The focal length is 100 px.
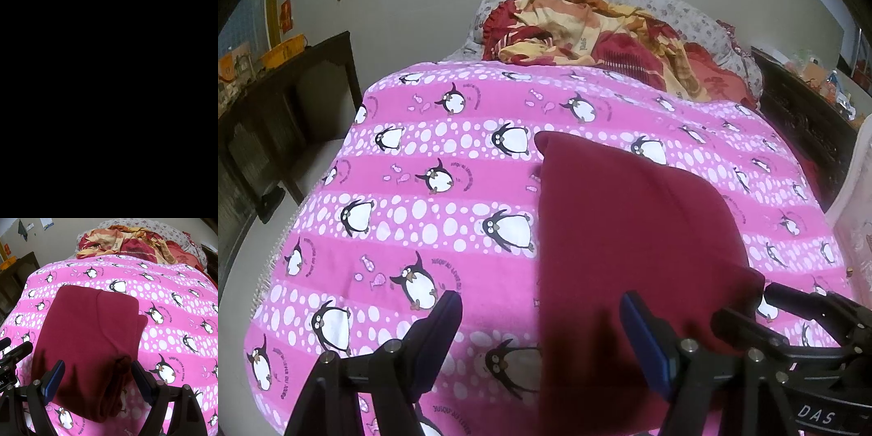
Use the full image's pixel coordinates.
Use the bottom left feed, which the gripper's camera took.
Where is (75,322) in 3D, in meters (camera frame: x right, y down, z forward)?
(-0.060, -0.008, 0.178)

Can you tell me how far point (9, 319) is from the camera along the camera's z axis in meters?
0.296

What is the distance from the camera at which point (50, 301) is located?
0.327 m

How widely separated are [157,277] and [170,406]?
35.8cm

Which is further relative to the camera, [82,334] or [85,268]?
[85,268]

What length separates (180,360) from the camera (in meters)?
0.166

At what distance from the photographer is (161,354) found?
18.7 centimetres

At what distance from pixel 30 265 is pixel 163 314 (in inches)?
78.39

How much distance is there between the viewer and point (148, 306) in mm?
254

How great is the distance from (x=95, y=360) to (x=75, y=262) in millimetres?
437

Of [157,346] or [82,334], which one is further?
[157,346]

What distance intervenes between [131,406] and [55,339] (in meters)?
0.183

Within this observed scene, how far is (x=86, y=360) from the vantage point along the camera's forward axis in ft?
0.451

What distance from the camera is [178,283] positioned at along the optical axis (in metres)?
0.311

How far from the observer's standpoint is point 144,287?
0.899 ft

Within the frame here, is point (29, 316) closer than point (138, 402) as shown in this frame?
No

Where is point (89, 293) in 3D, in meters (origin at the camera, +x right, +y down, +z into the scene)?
(-0.042, -0.075, 0.217)
